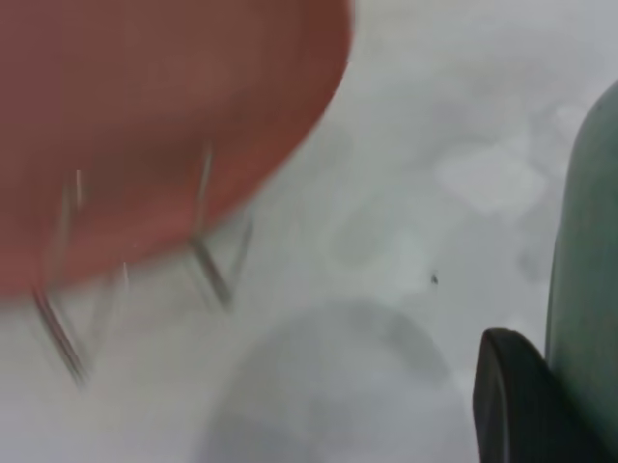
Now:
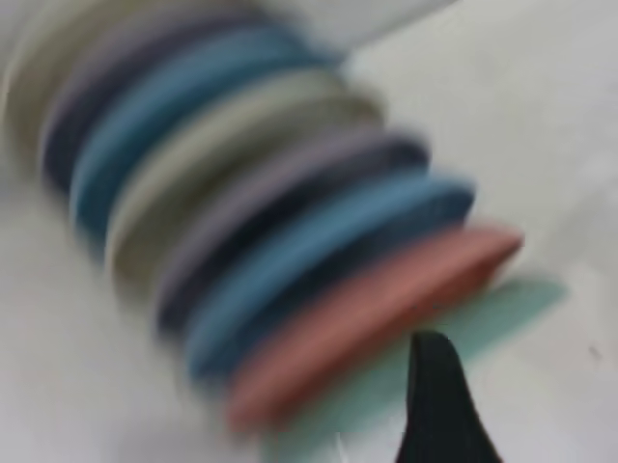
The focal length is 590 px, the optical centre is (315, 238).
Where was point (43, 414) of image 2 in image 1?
out of view
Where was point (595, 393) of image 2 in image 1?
[437, 316]
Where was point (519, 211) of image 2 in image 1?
[365, 118]
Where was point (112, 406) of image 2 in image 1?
out of view
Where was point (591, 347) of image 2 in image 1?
[435, 267]
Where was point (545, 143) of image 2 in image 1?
[397, 57]
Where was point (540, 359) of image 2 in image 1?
[378, 274]
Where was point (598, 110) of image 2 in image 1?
[453, 38]
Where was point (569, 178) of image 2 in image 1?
[420, 95]
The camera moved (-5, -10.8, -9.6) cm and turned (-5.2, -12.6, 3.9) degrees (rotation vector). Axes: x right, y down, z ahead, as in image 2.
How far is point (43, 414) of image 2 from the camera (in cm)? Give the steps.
In image 1: out of view, so can't triangulate
Depth by eye ≈ 39.6 cm
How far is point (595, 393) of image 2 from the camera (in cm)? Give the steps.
In image 1: (437, 316)
Lens distortion: small
Corrected for the turn = (437, 316) rotated by (5.2, 12.6, -3.9) degrees = (583, 252)
Shift in y = 252 - 393 = -141 px
Pixels from centre = 252 - 238 = 14 px
Depth = (focal length × move down - pixels from centre × move ahead) / shift = (590 × (-10.8) - 14 × (-9.6)) / (-141) = (-6372 - (-134.4)) / (-141) = -6237.6 / (-141) = 44.2 cm
